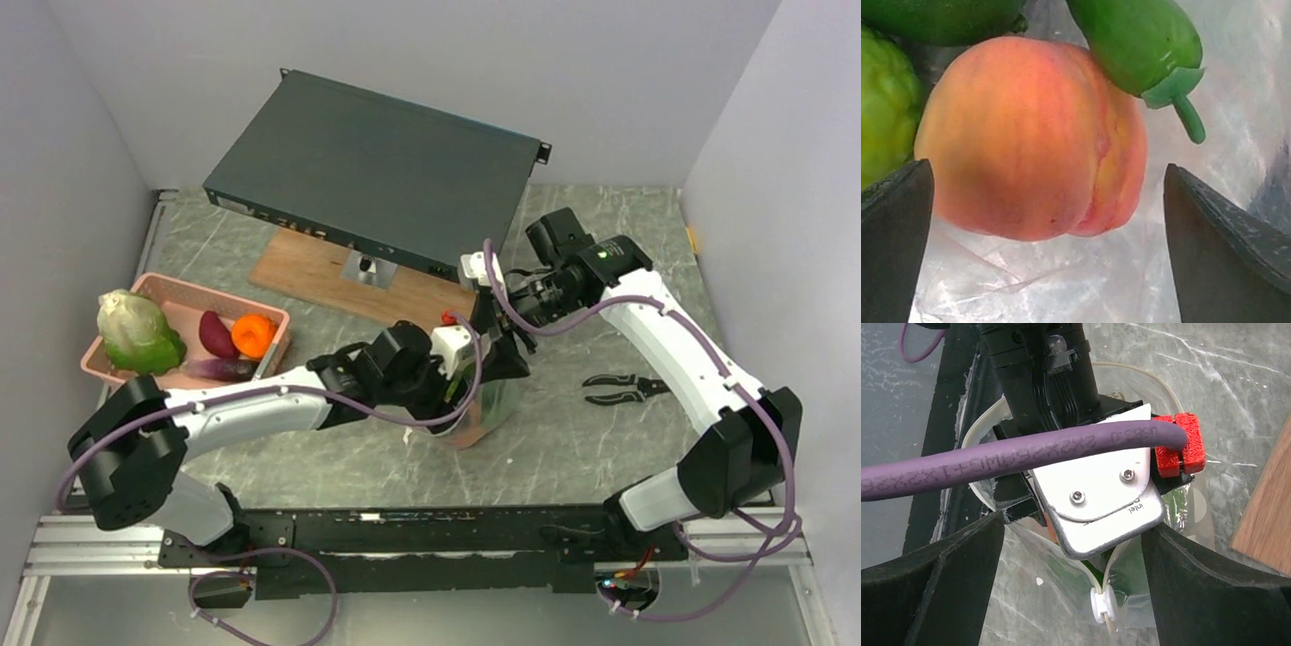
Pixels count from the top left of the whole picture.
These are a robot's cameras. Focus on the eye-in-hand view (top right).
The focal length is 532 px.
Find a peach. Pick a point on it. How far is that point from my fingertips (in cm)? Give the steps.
Where the fingertips would meet: at (1047, 176), depth ≈ 14.9 cm
Peach: at (1029, 142), depth ≈ 15.4 cm
Ahead = object depth - fingertip depth = 15.4 - 14.9 = 0.5 cm
Right of the fingertips ≈ -0.5 cm
Down from the fingertips ≈ -0.9 cm
Straight-line distance = √(ahead² + right² + down²) = √(0.5² + (-0.5)² + (-0.9)²) = 1.1 cm
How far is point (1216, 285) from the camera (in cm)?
9.5
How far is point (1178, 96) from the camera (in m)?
0.157
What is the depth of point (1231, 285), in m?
0.087
